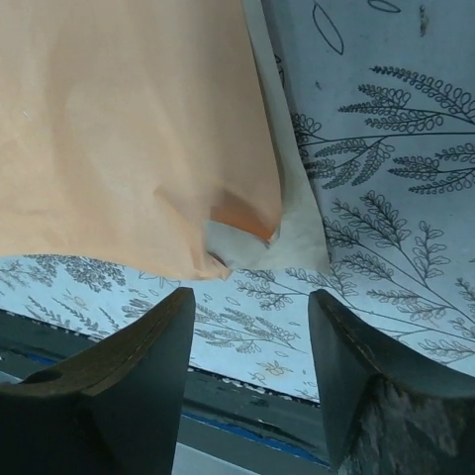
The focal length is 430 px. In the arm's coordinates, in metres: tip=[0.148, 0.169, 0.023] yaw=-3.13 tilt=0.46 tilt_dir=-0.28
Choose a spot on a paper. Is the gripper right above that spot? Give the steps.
Paper: at (49, 123)
Spot straight below the gripper: (272, 260)
Offset right in the picture ≈ -0.095 m
Offset up in the picture ≈ 0.038 m
Picture right, in the arm's axes = (cos(yaw), sin(yaw)) = (cos(-3.13), sin(-3.13)) = (-1.000, -0.012)
Picture up, in the arm's axes = (-sin(yaw), cos(yaw)) = (0.012, -1.000)
Move = offset right · picture right + offset up · picture up = -0.095 · (-1.000, -0.012) + 0.038 · (0.012, -1.000) = (0.095, -0.037) m
Goal = tip + move = (0.148, 0.169) + (0.095, -0.037) = (0.243, 0.132) m
Length of the move = √(0.095² + (-0.037)²) = 0.102 m
Lined up (within 0.02 m)? 0.102 ≥ 0.02, so no
